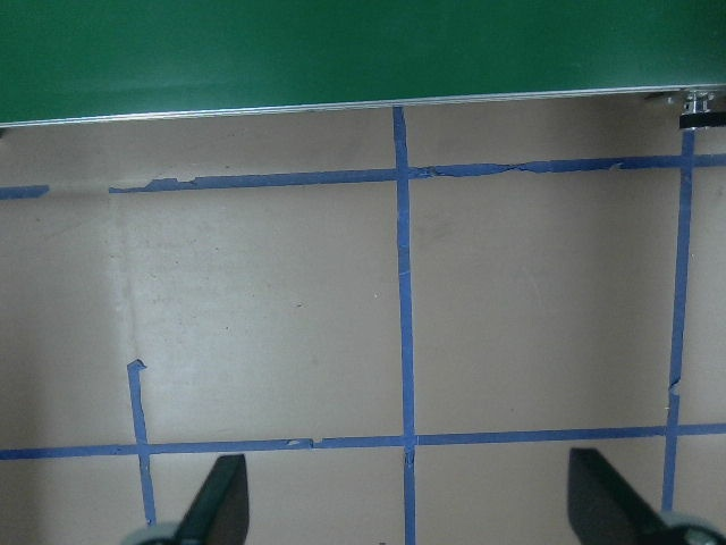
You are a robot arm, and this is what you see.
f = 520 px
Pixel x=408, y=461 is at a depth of 489 mm.
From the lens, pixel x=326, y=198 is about 450 mm away.
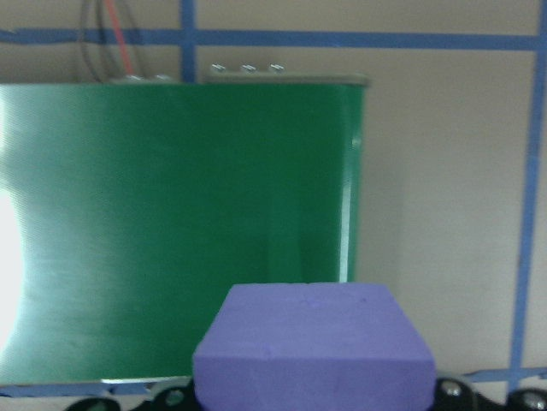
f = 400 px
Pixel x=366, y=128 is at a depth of 266 mm.
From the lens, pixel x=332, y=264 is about 208 mm away.
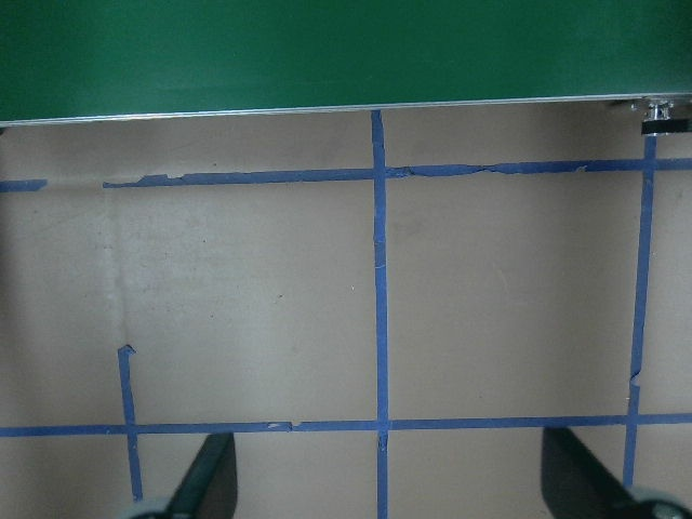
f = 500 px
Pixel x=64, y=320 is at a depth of 476 mm.
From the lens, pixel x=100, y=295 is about 472 mm away.
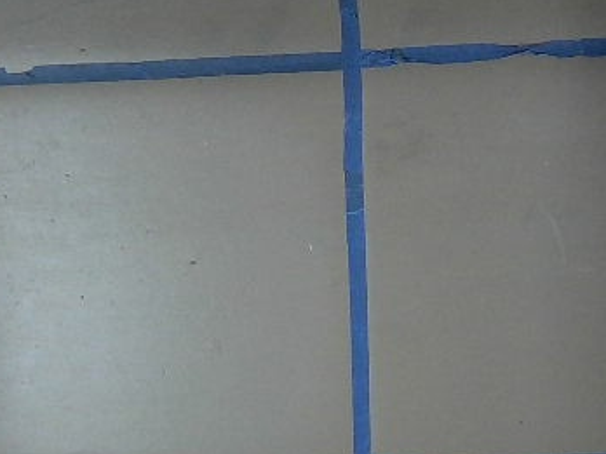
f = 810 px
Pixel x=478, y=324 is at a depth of 471 mm.
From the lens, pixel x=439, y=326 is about 471 mm away.
